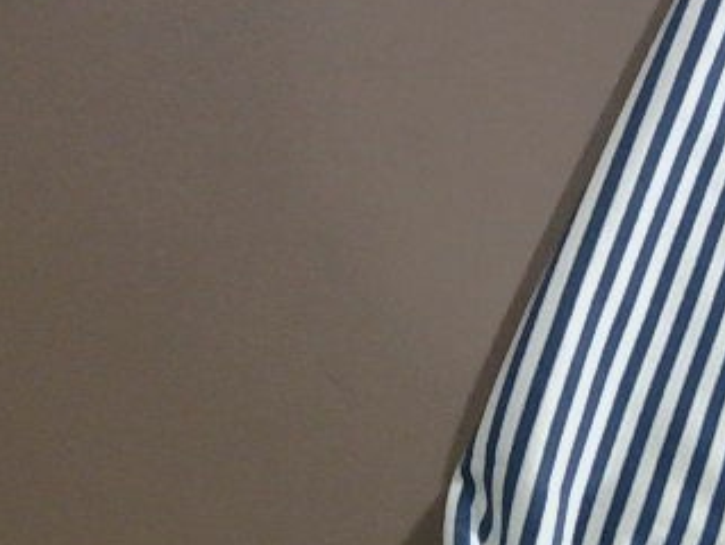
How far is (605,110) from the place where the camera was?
0.729ft

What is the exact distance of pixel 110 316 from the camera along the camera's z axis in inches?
8.81

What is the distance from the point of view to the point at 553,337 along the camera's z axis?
212mm

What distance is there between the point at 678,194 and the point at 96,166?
12.0 centimetres

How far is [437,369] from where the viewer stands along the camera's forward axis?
0.710 feet

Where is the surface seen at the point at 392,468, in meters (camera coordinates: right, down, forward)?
(0.006, 0.040, 0.214)

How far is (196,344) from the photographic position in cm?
22.1

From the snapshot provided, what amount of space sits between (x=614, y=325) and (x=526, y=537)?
47 millimetres

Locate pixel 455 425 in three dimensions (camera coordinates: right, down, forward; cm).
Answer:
(1.9, 3.1, 21.4)

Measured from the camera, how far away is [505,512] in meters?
0.203

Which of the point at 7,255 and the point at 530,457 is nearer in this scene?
the point at 530,457

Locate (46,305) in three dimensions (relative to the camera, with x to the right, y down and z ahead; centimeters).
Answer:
(-6.3, 0.7, 22.5)

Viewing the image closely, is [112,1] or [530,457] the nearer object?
[530,457]

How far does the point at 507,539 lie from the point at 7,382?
10.5 cm

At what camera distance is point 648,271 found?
214 millimetres

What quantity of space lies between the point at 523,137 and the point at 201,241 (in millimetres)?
70

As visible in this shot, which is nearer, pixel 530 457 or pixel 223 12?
pixel 530 457

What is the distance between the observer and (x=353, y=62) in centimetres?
22.8

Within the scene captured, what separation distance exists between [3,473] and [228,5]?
106 millimetres

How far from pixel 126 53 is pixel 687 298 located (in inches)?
5.02

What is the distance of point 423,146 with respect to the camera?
8.83 inches
